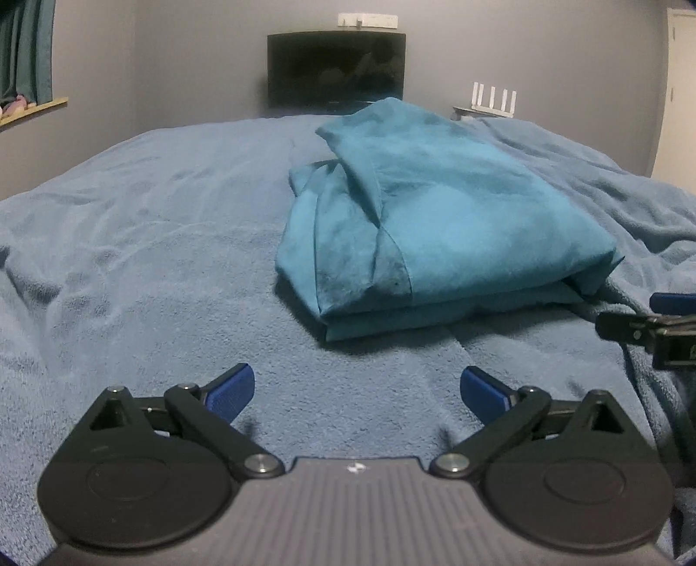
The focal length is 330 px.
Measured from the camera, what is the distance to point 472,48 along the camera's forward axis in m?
1.669

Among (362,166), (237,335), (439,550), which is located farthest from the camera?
(362,166)

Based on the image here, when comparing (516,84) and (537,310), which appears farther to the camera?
(516,84)

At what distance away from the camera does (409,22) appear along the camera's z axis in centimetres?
160.5

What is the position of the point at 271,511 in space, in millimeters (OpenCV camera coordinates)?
(-16, 40, 49)

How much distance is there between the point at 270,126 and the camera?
782mm

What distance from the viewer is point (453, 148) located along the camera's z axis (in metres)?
0.318

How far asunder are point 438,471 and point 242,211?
33.4 cm

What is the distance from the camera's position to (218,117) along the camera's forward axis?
201.1cm

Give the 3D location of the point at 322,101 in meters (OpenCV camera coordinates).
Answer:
(-0.225, -1.228, 1.791)

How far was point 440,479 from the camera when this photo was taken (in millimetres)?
57

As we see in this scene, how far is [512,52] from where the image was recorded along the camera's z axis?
1.636 m

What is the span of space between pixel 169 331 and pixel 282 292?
9.2 centimetres

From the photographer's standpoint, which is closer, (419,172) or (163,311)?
(163,311)

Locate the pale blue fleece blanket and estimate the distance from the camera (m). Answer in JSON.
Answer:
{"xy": [144, 244], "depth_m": 0.288}

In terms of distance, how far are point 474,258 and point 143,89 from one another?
2.941m

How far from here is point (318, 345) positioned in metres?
0.208
